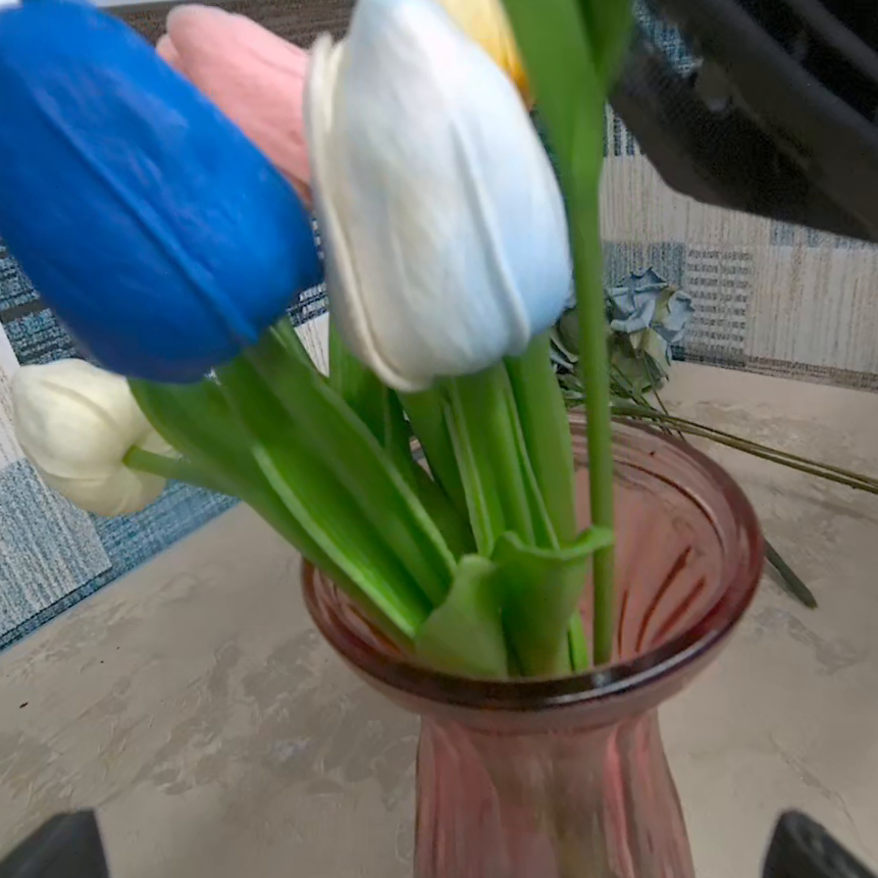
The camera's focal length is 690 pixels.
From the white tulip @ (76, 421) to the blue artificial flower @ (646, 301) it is 57.1 cm.
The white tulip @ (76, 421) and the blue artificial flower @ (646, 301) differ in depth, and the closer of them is the white tulip.
